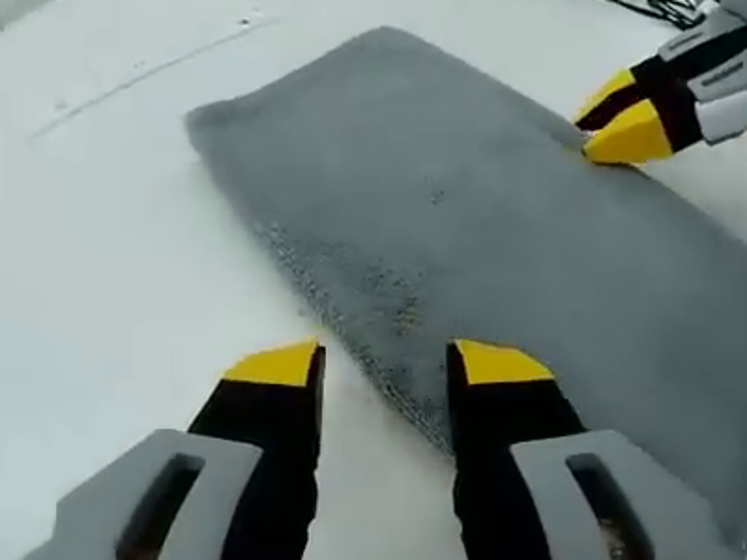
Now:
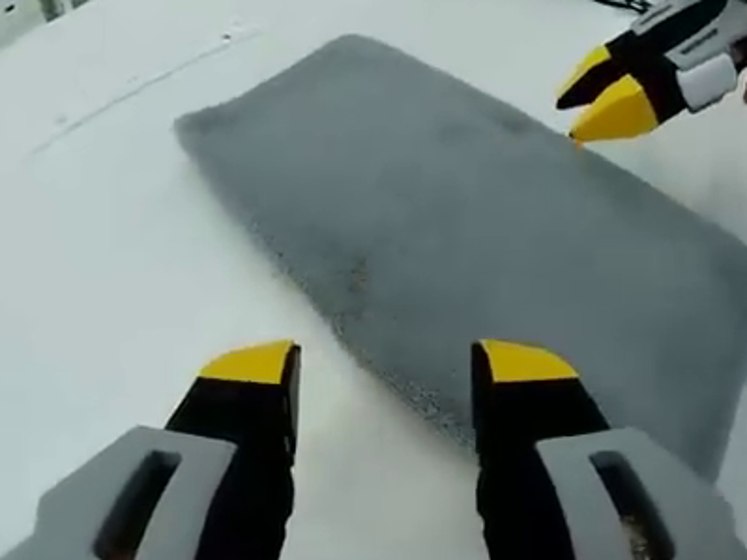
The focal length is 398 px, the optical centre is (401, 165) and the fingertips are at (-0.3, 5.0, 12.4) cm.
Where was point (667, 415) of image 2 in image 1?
[700, 454]
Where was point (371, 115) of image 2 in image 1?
[406, 119]
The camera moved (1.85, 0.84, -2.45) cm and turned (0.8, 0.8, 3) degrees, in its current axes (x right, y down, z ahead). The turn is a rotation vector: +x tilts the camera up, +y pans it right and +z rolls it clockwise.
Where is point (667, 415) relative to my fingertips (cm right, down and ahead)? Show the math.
Match in image 1: (700, 454)
Lens distortion: too large to triangulate
Depth ≈ 11.7 cm
Right of the camera ≈ 11.6 cm
Down from the camera ≈ 10.9 cm
From the fingertips = (right, down, depth) − fingertips = (11.6, 10.9, 11.7) − (-0.3, 5.0, 12.4) = (11.9, 5.9, -0.7) cm
Between the fingers? no
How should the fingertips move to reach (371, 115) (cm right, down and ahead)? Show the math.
Match in image 1: (406, 119)
Lens distortion: small
With the camera's turn undone = (406, 119) rotated by (-0.8, -0.8, -3) degrees = (398, 125)
Parallax in x = 398 − 371 = 27 px
Pixels from centre = 398 − 401 = -3 px
Depth = (focal length × move right − pixels from centre × move ahead) / parallax = (398 × 1.85 − (-3) × (-2.45)) / 27 = (736.3 − 7.35) / 27 = 728.95 / 27 = 27.0 cm
Right of the camera = (x − centre x) × depth / focal length = (371 − 401) × 27.0 / 398 = -2.0 cm
Down from the camera = (y − centre y) × depth / focal length = (115 − 165) × 27.0 / 398 = -3.4 cm
From the fingertips = (right, down, depth) − fingertips = (-2.0, -3.4, 27.0) − (-0.3, 5.0, 12.4) = (-1.7, -8.4, 14.6) cm
Between the fingers? no
